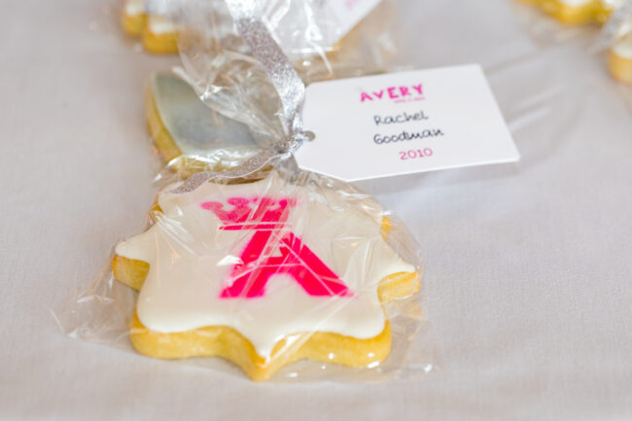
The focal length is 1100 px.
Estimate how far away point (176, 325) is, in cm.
29.0
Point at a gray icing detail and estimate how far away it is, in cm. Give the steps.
Pixel: (196, 121)
Endpoints: (151, 83), (251, 154)
Size in pixels = √((251 - 151)² + (154 - 83)²) = 123 px
Physical size ≈ 4.0 cm
Depth = focal length × physical size / size in pixels = 1100 × 4.0 / 123 = 35.8 cm
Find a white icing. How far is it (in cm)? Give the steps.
Pixel: (282, 300)
Endpoints: (119, 254), (410, 265)
Size in pixels = √((410 - 119)² + (265 - 254)²) = 291 px
Physical size ≈ 8.1 cm
Depth = focal length × physical size / size in pixels = 1100 × 8.1 / 291 = 30.6 cm
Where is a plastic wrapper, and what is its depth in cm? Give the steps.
Pixel: (263, 283)
Endpoints: (56, 312), (418, 283)
Size in pixels = √((418 - 56)² + (312 - 283)²) = 363 px
Physical size ≈ 10.1 cm
Depth = focal length × physical size / size in pixels = 1100 × 10.1 / 363 = 30.6 cm
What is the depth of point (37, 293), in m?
0.31
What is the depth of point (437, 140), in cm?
34.6
